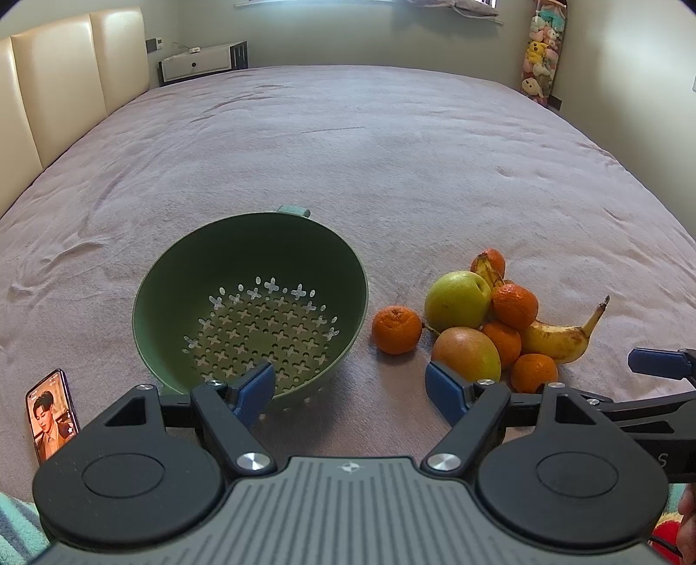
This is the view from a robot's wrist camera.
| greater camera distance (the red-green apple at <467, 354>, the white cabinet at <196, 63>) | the white cabinet |
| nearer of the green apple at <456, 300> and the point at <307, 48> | the green apple at <456, 300> |
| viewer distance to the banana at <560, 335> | 26.8 cm |
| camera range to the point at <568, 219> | 46.5 cm |
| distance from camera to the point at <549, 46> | 149.1 cm |
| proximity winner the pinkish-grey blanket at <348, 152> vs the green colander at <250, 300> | the green colander |
